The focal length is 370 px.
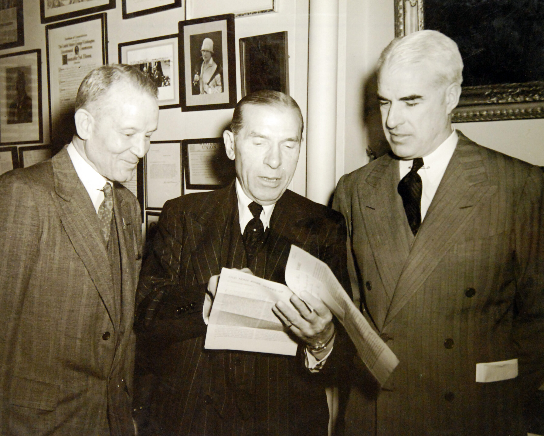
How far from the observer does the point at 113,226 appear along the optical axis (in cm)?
161

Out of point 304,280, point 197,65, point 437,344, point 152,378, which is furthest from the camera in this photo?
point 197,65

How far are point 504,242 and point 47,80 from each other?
10.9ft

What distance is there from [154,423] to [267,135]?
127cm

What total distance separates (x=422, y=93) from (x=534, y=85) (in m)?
0.59

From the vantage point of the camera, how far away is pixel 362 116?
2068 millimetres

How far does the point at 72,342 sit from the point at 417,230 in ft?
4.58

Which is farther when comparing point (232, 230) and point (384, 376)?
point (232, 230)

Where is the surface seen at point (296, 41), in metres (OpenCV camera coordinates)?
(0.14, -1.01, 2.12)

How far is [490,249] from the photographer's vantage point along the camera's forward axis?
4.44 feet

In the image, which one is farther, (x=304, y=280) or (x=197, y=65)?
(x=197, y=65)

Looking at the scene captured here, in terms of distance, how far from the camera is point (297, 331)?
1298 mm

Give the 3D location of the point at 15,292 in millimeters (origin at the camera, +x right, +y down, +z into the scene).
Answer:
(-904, 261, 1313)

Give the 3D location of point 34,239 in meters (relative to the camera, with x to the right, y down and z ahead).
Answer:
(-0.86, 0.08, 1.34)

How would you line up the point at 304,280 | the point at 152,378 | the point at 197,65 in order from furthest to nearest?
the point at 197,65, the point at 152,378, the point at 304,280

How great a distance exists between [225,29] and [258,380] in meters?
1.99

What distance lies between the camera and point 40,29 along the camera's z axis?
2990 mm

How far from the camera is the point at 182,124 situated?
99.3 inches

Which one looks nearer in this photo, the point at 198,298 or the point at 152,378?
the point at 198,298

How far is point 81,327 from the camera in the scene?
143cm

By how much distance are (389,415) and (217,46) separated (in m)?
2.19

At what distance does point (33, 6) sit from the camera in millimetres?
2975

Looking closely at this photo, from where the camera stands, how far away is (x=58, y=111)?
2.96 metres
